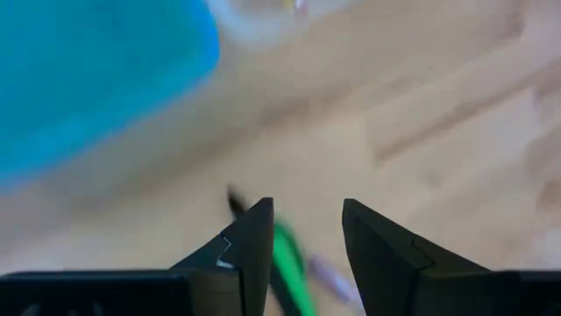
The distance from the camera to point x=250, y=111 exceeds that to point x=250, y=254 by 125 mm.
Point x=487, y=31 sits 228 mm from the camera.
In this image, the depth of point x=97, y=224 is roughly 177 mm.
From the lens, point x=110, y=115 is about 161 mm away.
